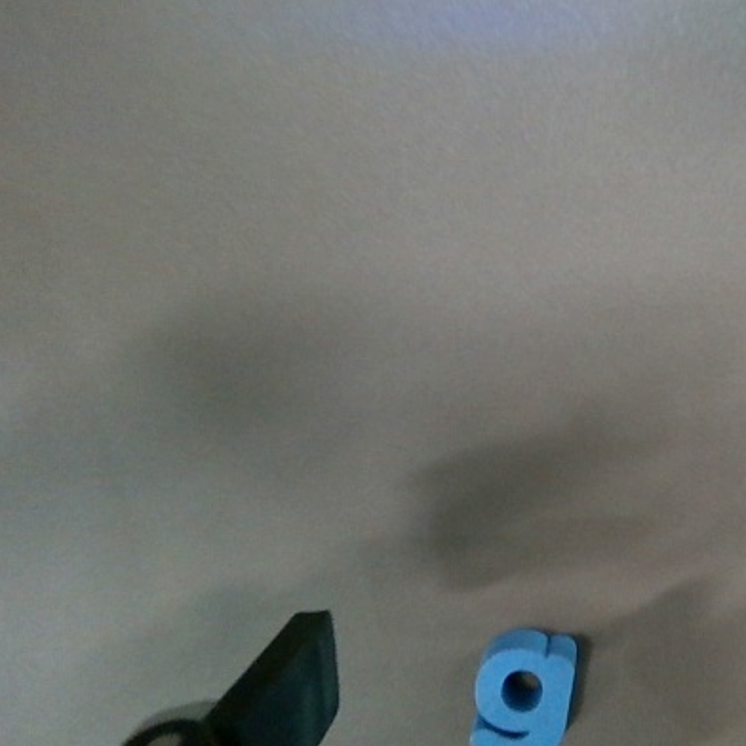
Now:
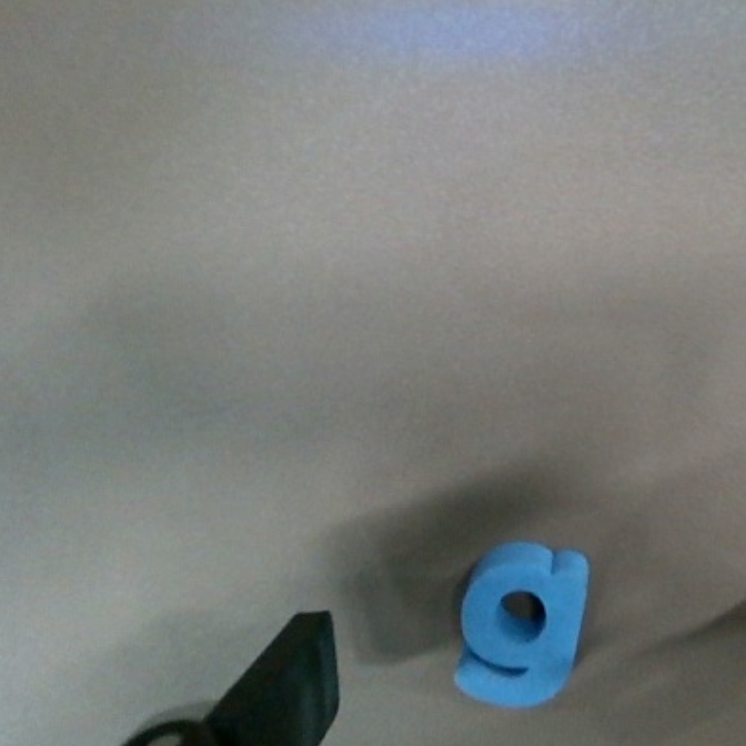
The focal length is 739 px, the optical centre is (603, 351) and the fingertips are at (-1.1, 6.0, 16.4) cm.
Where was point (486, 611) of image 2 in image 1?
[494, 685]
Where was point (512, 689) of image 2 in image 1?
out of view
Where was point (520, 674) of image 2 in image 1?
[523, 737]
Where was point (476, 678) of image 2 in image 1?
[486, 741]
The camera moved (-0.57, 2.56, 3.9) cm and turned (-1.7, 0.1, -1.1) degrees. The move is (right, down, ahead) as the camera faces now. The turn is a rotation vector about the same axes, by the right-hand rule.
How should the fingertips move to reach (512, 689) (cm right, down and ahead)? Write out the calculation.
Same point in image 1: out of view, so can't triangulate
Depth by eye ≈ 14.6 cm
Right of the camera = (x - centre x) · depth / focal length = (512 - 603) · 14.6 / 739 = -1.8 cm
Down from the camera = (y - centre y) · depth / focal length = (689 - 351) · 14.6 / 739 = 6.7 cm
Offset = (right, down, depth) - fingertips = (-1.8, 6.7, 14.6) - (-1.1, 6.0, 16.4) = (-0.7, 0.7, -1.8) cm
If I closed now, would that point be between the fingertips? yes
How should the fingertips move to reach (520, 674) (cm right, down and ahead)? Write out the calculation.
Same point in image 1: (523, 737)
Lens distortion: small, but the parallax is too slight for a reliable depth
Depth by eye ≈ 14.7 cm
Right of the camera = (x - centre x) · depth / focal length = (520 - 603) · 14.7 / 739 = -1.7 cm
Down from the camera = (y - centre y) · depth / focal length = (674 - 351) · 14.7 / 739 = 6.4 cm
Offset = (right, down, depth) - fingertips = (-1.7, 6.4, 14.7) - (-1.1, 6.0, 16.4) = (-0.6, 0.4, -1.7) cm
If I closed now, would that point be between the fingertips? yes
